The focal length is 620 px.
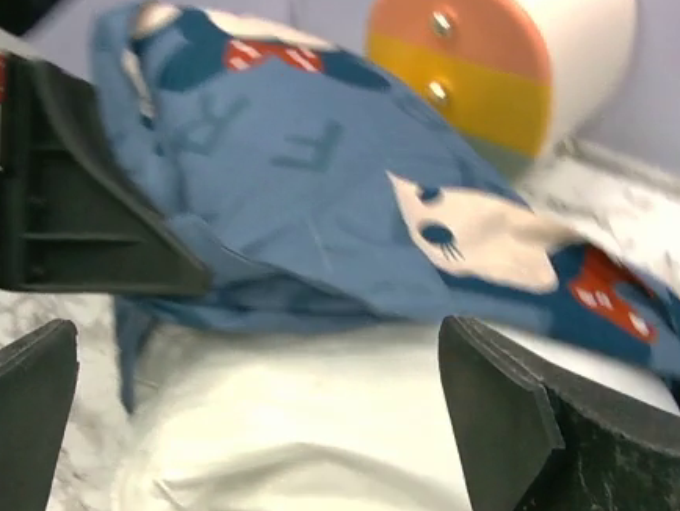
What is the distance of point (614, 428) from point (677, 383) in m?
0.307

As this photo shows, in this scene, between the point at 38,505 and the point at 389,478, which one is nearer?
the point at 38,505

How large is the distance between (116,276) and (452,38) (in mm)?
452

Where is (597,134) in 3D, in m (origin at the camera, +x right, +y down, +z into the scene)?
(0.304, -0.144, 0.755)

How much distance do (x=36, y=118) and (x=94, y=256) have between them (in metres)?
0.064

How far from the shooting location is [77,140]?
25.5cm

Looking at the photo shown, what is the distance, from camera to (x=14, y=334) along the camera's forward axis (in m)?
0.675

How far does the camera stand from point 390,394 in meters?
0.265

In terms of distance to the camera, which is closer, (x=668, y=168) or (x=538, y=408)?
(x=538, y=408)

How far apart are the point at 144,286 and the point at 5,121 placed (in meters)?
0.090

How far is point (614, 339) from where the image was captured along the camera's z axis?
323 millimetres

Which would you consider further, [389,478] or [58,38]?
[58,38]

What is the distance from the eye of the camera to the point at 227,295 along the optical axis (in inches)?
10.73

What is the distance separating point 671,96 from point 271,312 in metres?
0.577

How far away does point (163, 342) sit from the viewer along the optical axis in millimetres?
308

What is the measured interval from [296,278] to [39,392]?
15.7 cm

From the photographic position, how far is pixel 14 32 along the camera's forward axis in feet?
0.857

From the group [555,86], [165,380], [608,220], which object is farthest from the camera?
[608,220]

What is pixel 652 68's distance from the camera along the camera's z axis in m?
0.665

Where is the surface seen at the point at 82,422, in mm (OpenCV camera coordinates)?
(-255, 165, 590)

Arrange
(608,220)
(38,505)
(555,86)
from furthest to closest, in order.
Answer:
(608,220) > (555,86) > (38,505)

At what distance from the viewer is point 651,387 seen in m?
0.330

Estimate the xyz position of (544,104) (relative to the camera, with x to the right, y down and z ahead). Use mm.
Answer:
(184, -137, 575)
